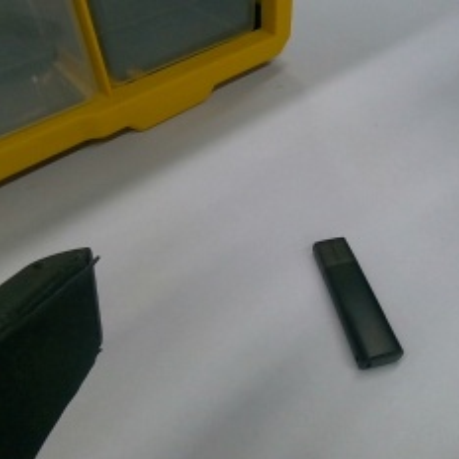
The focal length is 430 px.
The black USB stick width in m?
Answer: Approx. 0.017 m.
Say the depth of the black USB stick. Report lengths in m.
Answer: Approx. 0.177 m.
